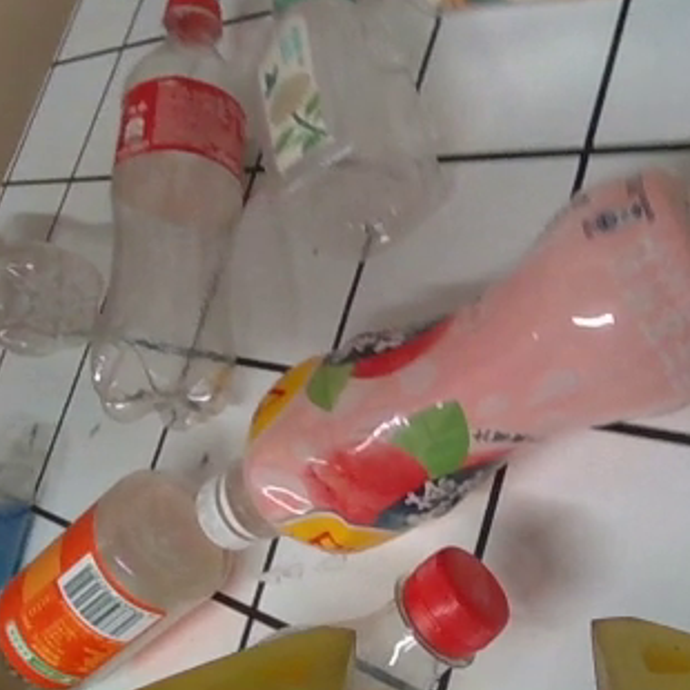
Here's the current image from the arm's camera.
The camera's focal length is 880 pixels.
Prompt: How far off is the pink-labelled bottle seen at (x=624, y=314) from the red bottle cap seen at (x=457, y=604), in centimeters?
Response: Estimated: 9.4cm.

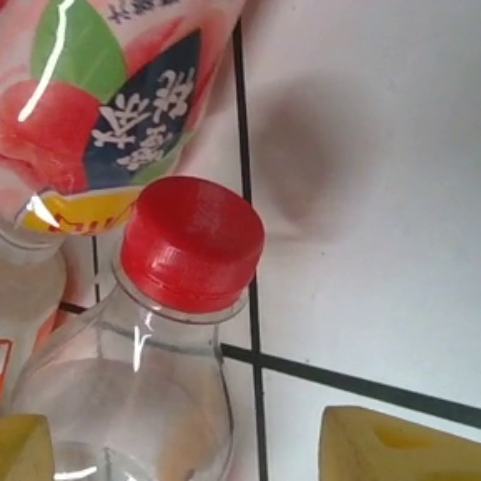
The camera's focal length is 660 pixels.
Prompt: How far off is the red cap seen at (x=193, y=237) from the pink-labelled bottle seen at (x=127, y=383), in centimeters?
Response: Estimated: 4.4cm.

